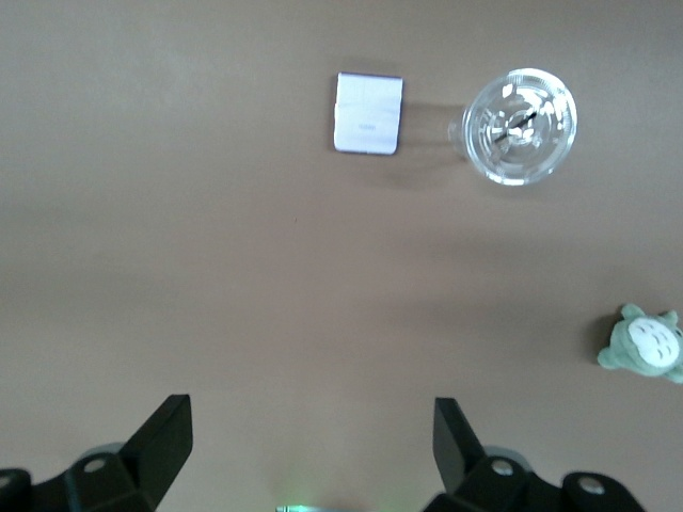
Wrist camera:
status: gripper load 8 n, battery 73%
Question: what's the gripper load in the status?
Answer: 8 n

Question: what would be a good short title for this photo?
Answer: robot gripper over a table

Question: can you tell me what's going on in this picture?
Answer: a view down onto a plain brownish surface with a clear glass, a flat white rectangular item and a small green plush toy, with two black gripper fingers at the bottom edge.

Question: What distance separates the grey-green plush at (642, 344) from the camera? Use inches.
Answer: 20.2 in

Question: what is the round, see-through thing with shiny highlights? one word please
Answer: glass

